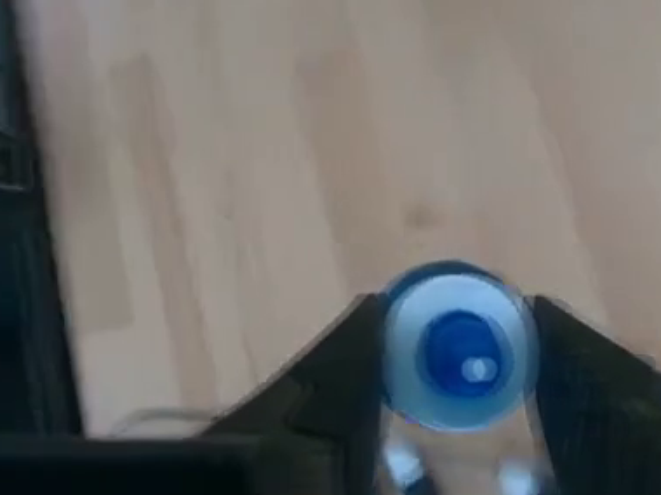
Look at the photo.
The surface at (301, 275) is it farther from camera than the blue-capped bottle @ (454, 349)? yes
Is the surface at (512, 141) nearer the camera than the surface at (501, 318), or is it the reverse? surface at (501, 318)
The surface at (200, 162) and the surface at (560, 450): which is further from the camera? surface at (200, 162)
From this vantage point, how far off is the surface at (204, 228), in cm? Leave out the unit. 37.0
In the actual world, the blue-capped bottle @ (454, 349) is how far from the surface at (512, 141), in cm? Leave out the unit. 26.0
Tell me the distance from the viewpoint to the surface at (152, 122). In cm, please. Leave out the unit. 38.7
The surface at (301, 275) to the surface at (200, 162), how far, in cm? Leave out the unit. 10.1
